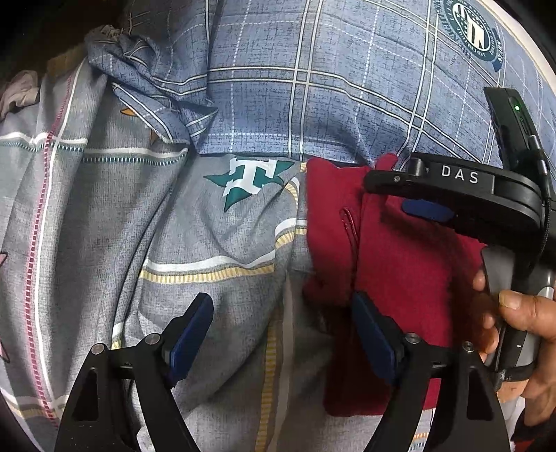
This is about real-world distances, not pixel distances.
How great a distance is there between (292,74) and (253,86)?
0.151ft

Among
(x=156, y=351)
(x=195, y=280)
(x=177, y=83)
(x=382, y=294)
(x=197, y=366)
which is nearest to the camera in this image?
(x=156, y=351)

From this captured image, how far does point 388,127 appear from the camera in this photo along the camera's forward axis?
0.671 feet

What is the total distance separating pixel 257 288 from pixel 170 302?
0.212 ft

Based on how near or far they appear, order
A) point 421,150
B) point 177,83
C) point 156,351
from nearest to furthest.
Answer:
point 156,351, point 177,83, point 421,150

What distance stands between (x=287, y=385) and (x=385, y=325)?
7.1 cm

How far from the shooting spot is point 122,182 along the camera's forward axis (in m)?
0.151

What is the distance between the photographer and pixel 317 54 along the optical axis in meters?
0.168

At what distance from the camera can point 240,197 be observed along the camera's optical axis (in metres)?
0.197

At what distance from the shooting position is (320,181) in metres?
0.182

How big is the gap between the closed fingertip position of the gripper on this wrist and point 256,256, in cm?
3.7

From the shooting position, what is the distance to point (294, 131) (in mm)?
236

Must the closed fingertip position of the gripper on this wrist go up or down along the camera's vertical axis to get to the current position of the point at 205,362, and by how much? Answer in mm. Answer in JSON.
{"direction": "down", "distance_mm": 37}

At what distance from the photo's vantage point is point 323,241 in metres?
0.152

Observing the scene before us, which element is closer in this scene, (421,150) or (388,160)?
(388,160)

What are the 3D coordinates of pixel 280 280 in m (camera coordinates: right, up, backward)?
(0.000, -0.028, -0.135)

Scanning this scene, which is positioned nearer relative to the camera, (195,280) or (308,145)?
(195,280)

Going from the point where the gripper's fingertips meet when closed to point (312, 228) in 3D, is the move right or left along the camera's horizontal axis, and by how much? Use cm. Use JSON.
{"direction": "right", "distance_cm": 2.5}

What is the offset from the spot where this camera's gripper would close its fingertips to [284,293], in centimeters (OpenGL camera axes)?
(0.3, -0.2, -0.5)

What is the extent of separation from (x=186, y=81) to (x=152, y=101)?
45 millimetres

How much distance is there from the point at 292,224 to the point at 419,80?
0.241m

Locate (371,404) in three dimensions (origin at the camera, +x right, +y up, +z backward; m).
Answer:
(0.054, -0.099, -0.089)

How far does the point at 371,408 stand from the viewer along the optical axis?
8.8 cm

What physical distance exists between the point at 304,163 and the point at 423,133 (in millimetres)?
161

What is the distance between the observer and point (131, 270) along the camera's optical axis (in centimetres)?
12.6

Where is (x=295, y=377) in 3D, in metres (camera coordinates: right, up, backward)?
(0.009, -0.084, -0.109)
